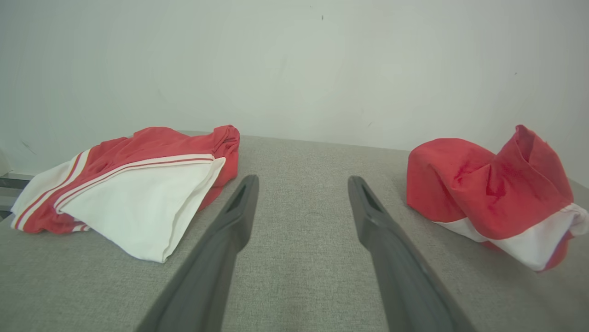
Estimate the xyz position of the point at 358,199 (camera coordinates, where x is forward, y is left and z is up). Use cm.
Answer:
(9.3, -2.7, -1.6)

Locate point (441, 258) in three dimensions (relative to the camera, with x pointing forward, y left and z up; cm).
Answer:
(23.6, -15.7, -10.5)

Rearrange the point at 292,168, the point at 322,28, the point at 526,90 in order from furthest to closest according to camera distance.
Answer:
the point at 526,90, the point at 322,28, the point at 292,168

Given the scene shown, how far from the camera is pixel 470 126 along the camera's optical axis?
675 mm

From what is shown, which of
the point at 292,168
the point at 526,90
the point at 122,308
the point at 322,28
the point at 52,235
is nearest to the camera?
the point at 122,308

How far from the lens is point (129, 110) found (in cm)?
61.1

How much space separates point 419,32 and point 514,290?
1.863 ft

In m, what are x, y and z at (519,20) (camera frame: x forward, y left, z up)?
(0.546, -0.582, 0.356)

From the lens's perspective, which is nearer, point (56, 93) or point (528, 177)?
point (528, 177)

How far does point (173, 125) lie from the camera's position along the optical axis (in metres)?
0.635

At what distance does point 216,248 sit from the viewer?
0.070 metres

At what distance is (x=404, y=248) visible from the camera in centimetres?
6.8

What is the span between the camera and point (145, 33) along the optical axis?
0.528m

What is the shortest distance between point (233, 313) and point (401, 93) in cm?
63.8

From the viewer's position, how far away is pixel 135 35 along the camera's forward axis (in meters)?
0.528

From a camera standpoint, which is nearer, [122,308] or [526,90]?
[122,308]

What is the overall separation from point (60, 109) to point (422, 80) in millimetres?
1001

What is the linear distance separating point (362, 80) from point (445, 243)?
463mm

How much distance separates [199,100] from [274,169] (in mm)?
387

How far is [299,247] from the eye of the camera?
22.9 cm

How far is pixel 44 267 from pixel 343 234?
287 mm

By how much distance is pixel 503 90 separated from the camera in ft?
2.062

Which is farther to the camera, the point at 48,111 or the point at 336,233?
the point at 48,111
